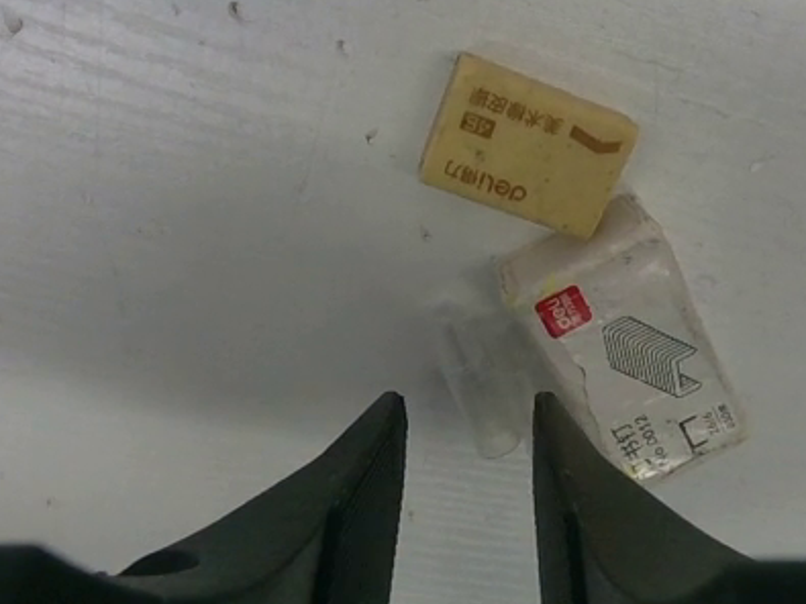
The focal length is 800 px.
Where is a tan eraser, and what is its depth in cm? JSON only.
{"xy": [523, 147], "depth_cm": 13.2}
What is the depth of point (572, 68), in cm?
13.8
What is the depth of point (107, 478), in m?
0.169
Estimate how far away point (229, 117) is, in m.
0.138
